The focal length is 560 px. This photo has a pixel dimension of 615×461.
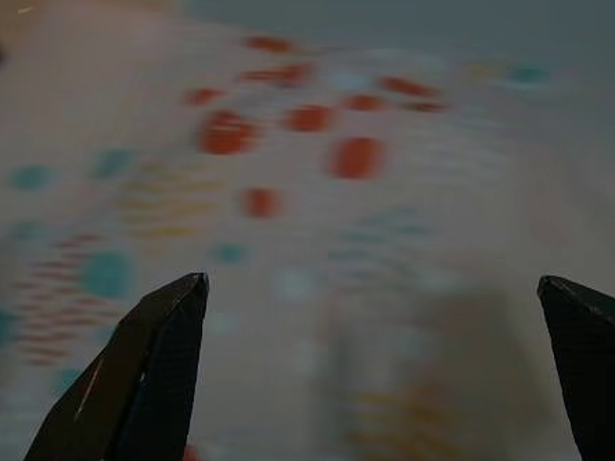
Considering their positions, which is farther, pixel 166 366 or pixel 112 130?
pixel 112 130

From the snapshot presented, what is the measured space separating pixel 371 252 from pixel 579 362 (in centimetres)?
22.1

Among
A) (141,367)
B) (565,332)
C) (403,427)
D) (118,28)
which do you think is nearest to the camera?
(141,367)

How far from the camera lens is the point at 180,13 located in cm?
44.1

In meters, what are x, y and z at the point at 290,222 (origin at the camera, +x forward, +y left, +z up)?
(0.325, 0.010, 0.005)

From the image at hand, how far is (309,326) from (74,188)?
0.541 feet

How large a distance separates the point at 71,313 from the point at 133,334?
26.0cm

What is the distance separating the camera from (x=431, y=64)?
40.3 centimetres

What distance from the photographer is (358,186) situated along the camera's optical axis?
32.8 cm

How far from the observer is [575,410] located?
0.095m

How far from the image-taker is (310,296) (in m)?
0.310

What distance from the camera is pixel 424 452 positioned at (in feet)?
0.898

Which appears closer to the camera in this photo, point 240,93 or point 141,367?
point 141,367

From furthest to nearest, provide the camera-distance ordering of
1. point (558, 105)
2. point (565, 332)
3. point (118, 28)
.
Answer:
point (118, 28)
point (558, 105)
point (565, 332)

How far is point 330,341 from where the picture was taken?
301 millimetres

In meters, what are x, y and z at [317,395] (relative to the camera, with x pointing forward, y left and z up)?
(0.294, -0.006, -0.086)

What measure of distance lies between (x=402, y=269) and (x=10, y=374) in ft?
0.738

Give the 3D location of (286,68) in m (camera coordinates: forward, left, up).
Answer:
(0.387, 0.015, 0.112)

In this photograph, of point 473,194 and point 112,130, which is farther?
point 112,130

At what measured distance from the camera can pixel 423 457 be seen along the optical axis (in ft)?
0.897

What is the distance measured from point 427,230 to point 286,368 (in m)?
0.108

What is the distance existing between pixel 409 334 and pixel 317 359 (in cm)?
5.0

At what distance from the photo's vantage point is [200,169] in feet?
1.119
